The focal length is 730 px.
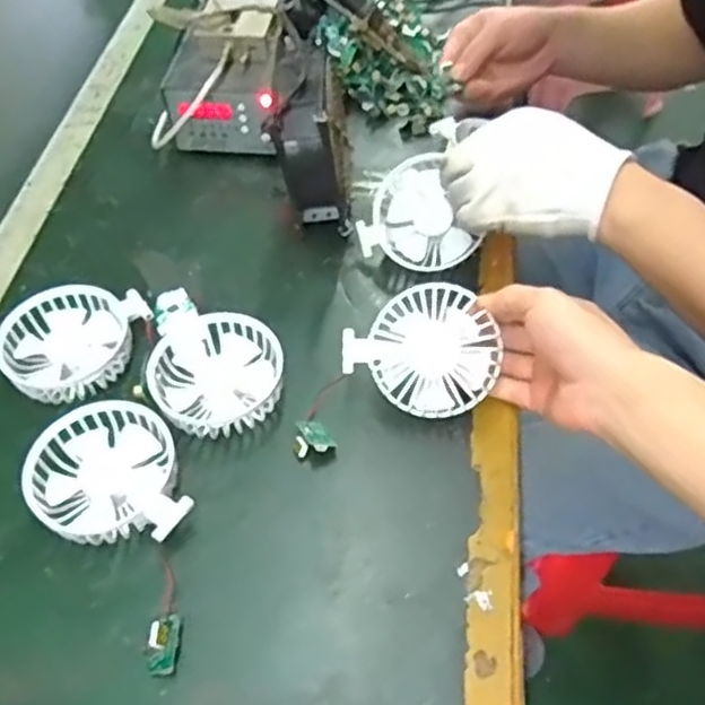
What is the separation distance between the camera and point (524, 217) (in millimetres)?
482

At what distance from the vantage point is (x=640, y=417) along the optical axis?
381mm

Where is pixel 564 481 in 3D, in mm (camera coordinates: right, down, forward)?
(191, 116, 657)

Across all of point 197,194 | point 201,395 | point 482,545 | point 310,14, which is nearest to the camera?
point 482,545

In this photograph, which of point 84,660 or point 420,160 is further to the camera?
point 420,160

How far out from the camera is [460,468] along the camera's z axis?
1.551 ft

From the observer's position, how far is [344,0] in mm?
576

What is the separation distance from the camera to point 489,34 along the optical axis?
647 millimetres

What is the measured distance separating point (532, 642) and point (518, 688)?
698 mm

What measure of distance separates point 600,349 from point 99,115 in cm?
55.1

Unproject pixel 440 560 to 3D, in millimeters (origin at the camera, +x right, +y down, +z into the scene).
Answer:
(52, 124, 434)

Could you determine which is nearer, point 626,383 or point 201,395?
point 626,383

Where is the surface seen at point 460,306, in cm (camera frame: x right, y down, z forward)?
(7.2, -3.1, 49.0)

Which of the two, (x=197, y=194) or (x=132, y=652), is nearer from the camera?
(x=132, y=652)

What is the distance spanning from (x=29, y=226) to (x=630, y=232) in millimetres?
486

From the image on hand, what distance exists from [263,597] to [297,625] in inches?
1.00

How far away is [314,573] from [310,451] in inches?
3.17

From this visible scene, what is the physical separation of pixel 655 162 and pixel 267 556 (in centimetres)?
61.3

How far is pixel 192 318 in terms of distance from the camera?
0.52 meters

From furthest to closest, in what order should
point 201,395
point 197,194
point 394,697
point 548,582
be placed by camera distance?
point 548,582 → point 197,194 → point 201,395 → point 394,697

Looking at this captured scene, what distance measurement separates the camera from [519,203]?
0.48m

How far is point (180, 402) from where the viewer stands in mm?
492

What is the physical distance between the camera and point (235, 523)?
0.45 m
